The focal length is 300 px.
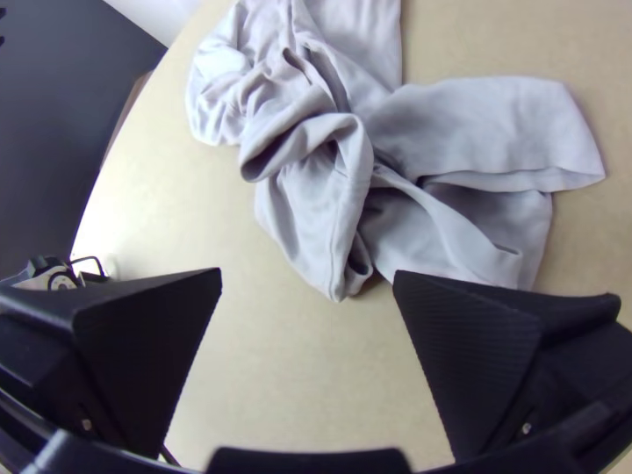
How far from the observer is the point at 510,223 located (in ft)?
0.585

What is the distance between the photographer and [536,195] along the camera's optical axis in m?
0.171

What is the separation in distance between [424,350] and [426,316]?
0.013m

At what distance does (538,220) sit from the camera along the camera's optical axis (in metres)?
0.168

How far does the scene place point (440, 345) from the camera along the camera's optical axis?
3.26 inches

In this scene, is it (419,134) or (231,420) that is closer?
(419,134)

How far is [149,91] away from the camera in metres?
0.468

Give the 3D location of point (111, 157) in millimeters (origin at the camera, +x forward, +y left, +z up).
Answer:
(486, 407, 147)

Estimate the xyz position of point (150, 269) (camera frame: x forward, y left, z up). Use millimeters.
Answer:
(345, 210, -47)

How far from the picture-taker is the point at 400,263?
0.188 metres

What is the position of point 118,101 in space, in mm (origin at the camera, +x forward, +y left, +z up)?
(1162, 994, 651)

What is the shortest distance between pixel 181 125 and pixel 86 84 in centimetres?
121.4

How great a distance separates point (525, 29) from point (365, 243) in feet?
0.842

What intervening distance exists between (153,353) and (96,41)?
1612 mm

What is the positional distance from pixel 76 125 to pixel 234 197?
1366 mm

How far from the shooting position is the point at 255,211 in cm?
26.9

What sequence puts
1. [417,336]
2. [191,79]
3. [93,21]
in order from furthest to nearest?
1. [93,21]
2. [191,79]
3. [417,336]

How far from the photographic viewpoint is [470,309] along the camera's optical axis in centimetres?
6.8

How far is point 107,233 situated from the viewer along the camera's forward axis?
43.0 centimetres

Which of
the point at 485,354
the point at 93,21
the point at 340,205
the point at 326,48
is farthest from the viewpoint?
the point at 93,21

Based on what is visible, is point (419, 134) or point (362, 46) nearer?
point (419, 134)

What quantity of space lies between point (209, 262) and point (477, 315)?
27.5 cm

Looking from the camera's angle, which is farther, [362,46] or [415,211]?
[362,46]
